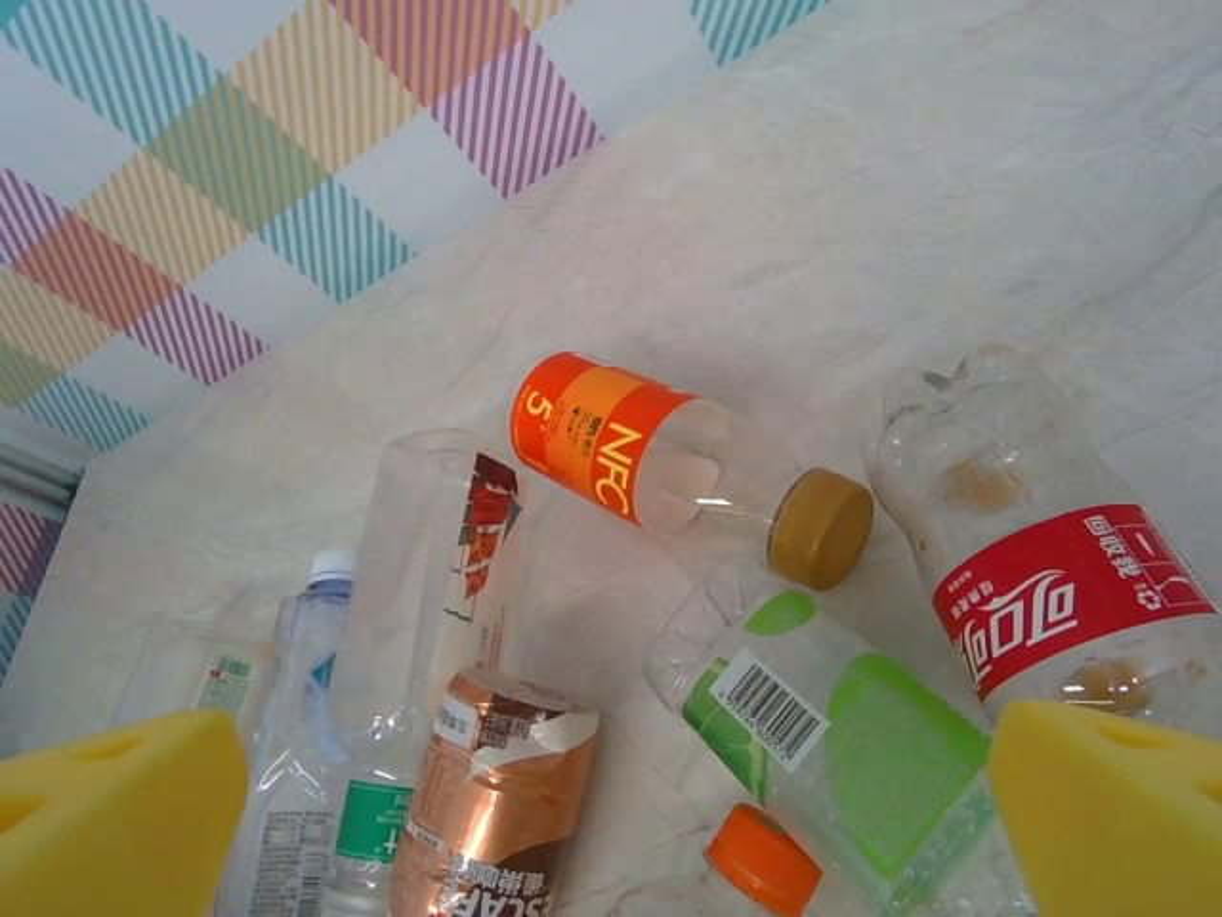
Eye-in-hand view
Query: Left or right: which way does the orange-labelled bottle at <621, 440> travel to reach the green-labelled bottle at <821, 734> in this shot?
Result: Right.
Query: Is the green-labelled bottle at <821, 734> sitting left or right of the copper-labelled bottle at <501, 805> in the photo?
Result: Right.
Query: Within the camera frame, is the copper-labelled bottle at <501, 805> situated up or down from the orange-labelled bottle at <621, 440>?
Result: Down.
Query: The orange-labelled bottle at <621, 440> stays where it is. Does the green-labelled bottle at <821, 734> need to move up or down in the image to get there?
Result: Up.
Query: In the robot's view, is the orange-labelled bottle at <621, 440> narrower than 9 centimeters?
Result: Yes.
